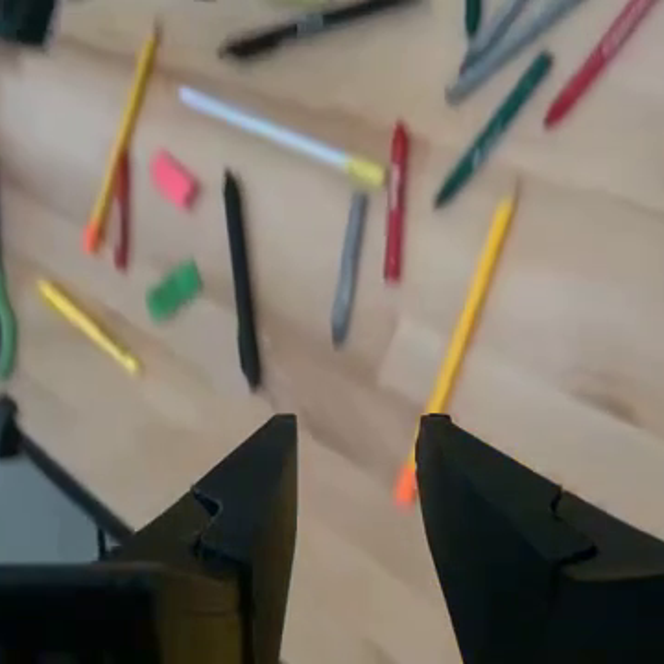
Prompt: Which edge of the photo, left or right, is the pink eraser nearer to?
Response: left

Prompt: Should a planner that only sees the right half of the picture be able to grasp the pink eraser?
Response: no

